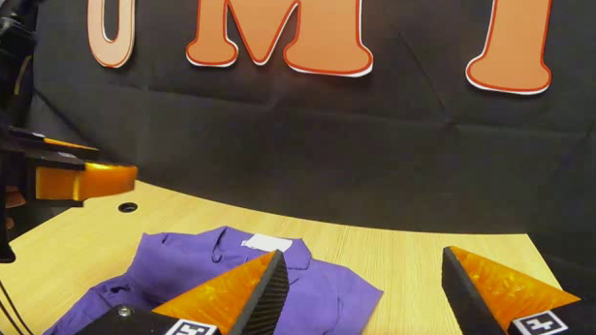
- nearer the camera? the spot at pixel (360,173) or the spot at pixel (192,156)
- the spot at pixel (360,173)
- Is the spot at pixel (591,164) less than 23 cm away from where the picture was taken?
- no
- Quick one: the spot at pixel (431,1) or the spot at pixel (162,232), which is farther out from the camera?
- the spot at pixel (162,232)
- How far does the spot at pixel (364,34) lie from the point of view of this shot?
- about 42.5 cm
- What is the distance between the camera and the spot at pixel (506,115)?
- about 43.5 cm
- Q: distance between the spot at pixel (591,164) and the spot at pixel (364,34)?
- about 54.4 cm
